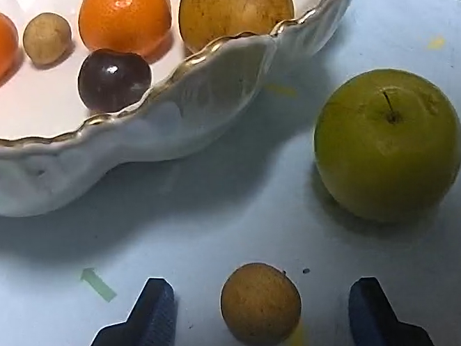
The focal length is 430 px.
<question>In standard pixel coordinates, does the shiny green apple have a smaller x-coordinate than the small tan round fruit seen at x=260, y=301?</question>
<answer>No.</answer>
<question>Which side of the photo, top or bottom, should a crop start from so that the small tan round fruit seen at x=260, y=301 disappears before the shiny green apple?</question>
<answer>Bottom.</answer>
<question>A tight bounding box around the small tan round fruit seen at x=260, y=301 must grow to also include the shiny green apple. Which side edge has to be pushed outward, the left or right one?</question>
<answer>Right.</answer>
<question>If each had a box made to fit it snugly and you swapped their boxes, which would rattle around loosely, the shiny green apple or the small tan round fruit seen at x=260, y=301?</question>
<answer>The small tan round fruit.</answer>
<question>Is this statement false or true: the small tan round fruit seen at x=260, y=301 is smaller than the shiny green apple in real life?</question>
<answer>True.</answer>
<question>If detections are sorted by top-left-origin y in ascending order, which comes first, the small tan round fruit seen at x=260, y=301 or the shiny green apple?</question>
<answer>The shiny green apple.</answer>
